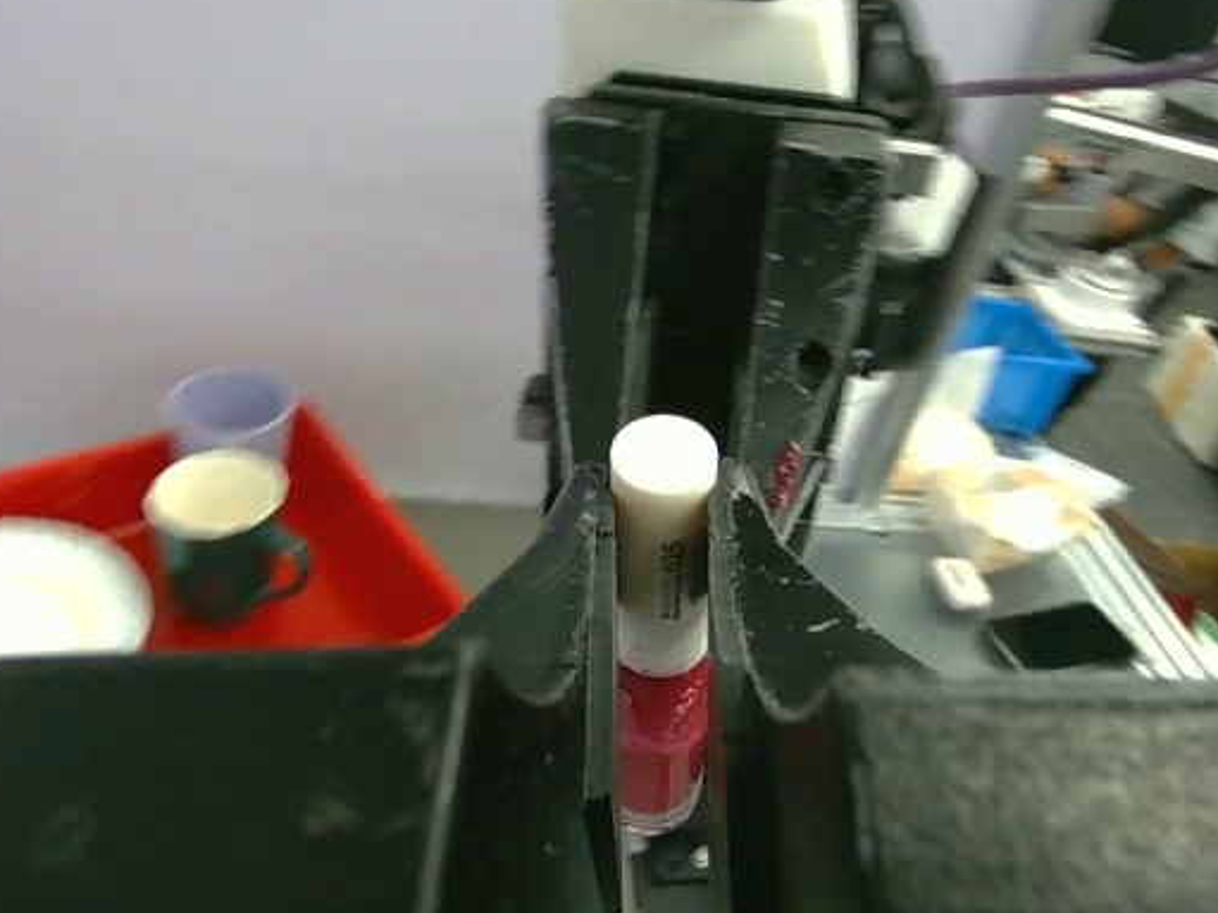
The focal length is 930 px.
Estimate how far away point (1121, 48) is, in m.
0.90
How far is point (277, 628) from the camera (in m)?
0.70
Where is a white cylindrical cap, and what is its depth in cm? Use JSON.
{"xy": [663, 458], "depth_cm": 12.6}
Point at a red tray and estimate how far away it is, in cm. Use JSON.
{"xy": [377, 589], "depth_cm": 73.3}
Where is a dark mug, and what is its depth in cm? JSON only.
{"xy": [213, 506], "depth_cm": 63.9}
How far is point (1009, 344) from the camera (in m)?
1.23
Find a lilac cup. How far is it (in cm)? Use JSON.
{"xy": [230, 406], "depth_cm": 73.5}
